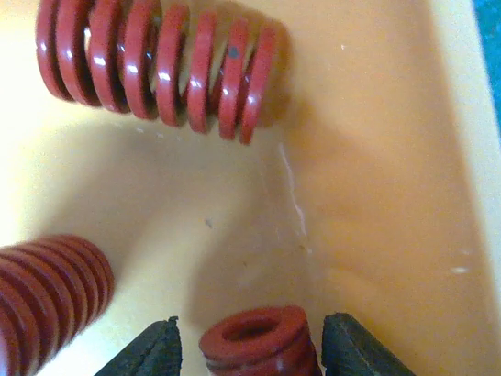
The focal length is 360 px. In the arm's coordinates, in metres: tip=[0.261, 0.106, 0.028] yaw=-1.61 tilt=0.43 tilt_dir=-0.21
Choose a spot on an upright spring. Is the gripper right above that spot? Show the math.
Upright spring: pixel (261, 362)
Spot straight below the gripper: (243, 335)
Gap right in the picture ≈ 0.003 m
Gap up in the picture ≈ 0.001 m
Picture right, in the arm's axes = (cos(yaw), sin(yaw)) = (cos(-1.61), sin(-1.61)) = (-0.039, -0.999)
Picture up, in the arm's axes = (-sin(yaw), cos(yaw)) = (0.999, -0.039)
Move = gap right · picture right + gap up · picture up = 0.003 · (-0.039, -0.999) + 0.001 · (0.999, -0.039) = (0.001, -0.003) m
Goal = tip + move = (0.261, 0.106) + (0.001, -0.003) = (0.262, 0.103) m
Length of the move = √(0.001² + (-0.003)²) = 0.003 m
Lined up (within 0.02 m)? 0.003 < 0.02, so yes
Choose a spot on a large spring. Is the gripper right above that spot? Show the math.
Large spring: pixel (23, 307)
Spot straight below the gripper: (243, 335)
Gap right in the picture ≈ -0.042 m
Gap up in the picture ≈ 0.018 m
Picture right, in the arm's axes = (cos(yaw), sin(yaw)) = (cos(-1.61), sin(-1.61)) = (-0.039, -0.999)
Picture up, in the arm's axes = (-sin(yaw), cos(yaw)) = (0.999, -0.039)
Move = gap right · picture right + gap up · picture up = -0.042 · (-0.039, -0.999) + 0.018 · (0.999, -0.039) = (0.020, 0.041) m
Goal = tip + move = (0.261, 0.106) + (0.020, 0.041) = (0.281, 0.147) m
Length of the move = √(0.020² + 0.041²) = 0.046 m
Lined up (within 0.02 m)? 0.046 ≥ 0.02, so no
